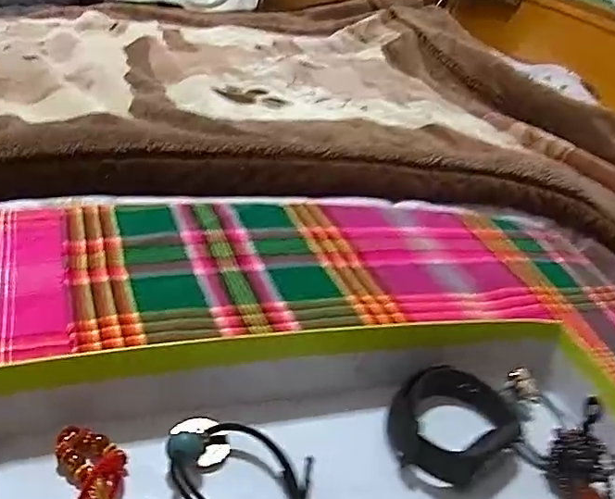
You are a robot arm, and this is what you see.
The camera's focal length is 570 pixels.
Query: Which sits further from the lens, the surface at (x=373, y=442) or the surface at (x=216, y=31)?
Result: The surface at (x=216, y=31)
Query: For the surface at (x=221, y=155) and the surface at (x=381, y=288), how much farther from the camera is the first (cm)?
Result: 17.8 cm
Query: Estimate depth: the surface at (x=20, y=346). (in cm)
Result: 22.9 cm
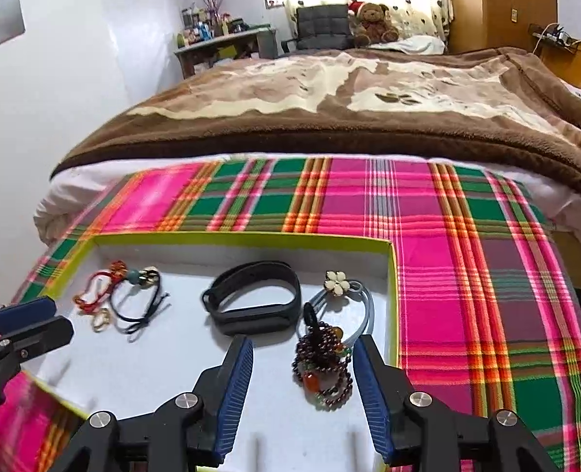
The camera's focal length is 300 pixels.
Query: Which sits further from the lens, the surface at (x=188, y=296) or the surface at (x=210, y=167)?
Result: The surface at (x=210, y=167)
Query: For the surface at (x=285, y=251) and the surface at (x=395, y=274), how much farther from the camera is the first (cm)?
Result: 4.5 cm
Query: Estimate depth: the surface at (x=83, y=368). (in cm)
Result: 17.4 cm
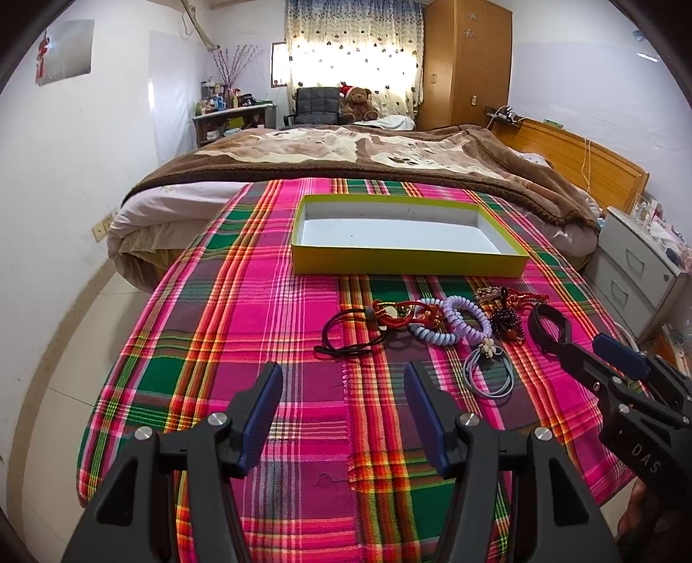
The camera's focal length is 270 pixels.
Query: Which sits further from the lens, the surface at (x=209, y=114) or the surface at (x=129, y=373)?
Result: The surface at (x=209, y=114)
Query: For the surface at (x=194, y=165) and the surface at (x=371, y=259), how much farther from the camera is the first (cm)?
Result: 39.4 cm
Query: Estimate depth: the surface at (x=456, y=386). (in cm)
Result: 17.6 cm
